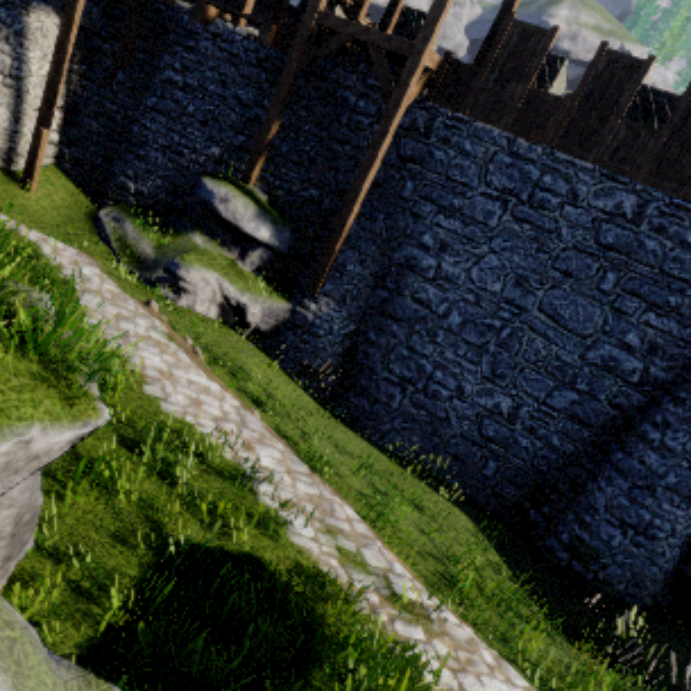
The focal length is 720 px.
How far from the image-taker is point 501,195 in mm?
17780

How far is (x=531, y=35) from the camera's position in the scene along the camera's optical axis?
56.5 ft

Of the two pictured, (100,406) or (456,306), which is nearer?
(100,406)

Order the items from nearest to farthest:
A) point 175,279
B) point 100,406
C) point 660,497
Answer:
point 100,406
point 660,497
point 175,279

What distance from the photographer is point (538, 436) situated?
17.9 meters

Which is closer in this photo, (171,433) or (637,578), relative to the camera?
(171,433)

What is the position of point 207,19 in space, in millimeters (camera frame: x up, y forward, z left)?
(8440, 19123, 3725)

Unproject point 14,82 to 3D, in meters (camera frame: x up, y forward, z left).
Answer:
(6.80, 17.97, 8.59)

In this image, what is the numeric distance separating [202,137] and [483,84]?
23.0 ft

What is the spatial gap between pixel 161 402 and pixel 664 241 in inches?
451

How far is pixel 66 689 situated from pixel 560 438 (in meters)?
16.0

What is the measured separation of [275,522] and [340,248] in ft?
36.2

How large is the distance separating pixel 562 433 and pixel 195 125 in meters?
12.0

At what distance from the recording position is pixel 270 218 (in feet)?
61.4

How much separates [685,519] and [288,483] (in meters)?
9.81

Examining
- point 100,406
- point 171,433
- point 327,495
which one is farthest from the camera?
point 327,495

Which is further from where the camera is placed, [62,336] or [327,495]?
[327,495]

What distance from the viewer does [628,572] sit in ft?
52.0

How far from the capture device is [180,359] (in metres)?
11.9

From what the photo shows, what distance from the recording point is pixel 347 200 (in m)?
18.0

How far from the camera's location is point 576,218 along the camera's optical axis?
678 inches

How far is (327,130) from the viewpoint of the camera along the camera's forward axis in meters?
19.3

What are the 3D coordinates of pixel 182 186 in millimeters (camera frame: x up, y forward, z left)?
(4253, 19428, 4501)
